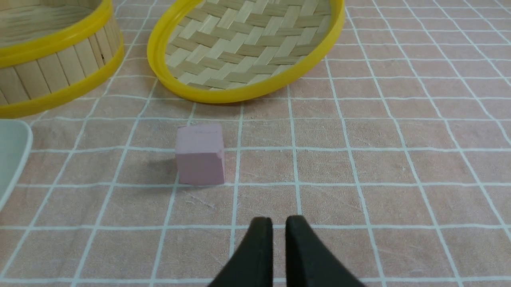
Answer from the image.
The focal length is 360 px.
the pink cube at column 199, row 142 depth - 27.1 centimetres.
the pink cube at column 199, row 142 width across - 3.5 centimetres.
